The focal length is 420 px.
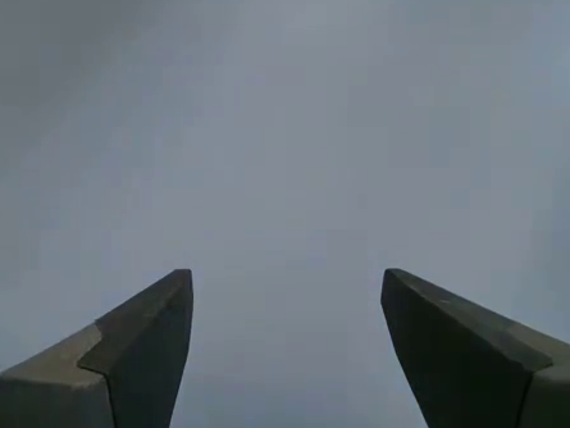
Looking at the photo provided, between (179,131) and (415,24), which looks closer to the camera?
(179,131)

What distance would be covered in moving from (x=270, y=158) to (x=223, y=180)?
3.3 centimetres

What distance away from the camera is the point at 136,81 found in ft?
0.855

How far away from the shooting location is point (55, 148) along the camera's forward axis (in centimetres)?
23.3

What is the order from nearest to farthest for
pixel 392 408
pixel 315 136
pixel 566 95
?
pixel 392 408 → pixel 315 136 → pixel 566 95

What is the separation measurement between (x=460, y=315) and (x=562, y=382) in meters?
0.023

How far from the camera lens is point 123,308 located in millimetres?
79

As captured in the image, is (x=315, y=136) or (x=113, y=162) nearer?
(x=113, y=162)

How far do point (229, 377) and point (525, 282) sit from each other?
17.6 cm

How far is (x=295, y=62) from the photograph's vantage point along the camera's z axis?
28.8cm

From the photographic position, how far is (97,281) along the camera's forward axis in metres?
0.207

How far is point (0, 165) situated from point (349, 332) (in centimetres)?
21.5

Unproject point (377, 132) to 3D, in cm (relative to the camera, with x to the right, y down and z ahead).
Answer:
(5.9, -5.3, 27.5)

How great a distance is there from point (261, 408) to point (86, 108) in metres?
0.200

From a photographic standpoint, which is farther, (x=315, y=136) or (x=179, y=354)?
(x=315, y=136)

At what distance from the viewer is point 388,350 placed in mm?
219

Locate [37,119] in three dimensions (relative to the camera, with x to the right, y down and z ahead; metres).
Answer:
(-0.150, -0.057, 0.238)

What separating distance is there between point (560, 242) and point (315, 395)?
0.177 m

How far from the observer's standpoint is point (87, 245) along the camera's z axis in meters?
0.214

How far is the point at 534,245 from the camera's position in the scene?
0.259 metres

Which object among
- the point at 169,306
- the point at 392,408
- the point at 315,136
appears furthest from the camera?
the point at 315,136

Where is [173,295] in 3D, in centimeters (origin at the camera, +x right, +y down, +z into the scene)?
(-2.4, 1.7, 8.7)

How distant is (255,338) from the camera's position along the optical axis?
0.210 m
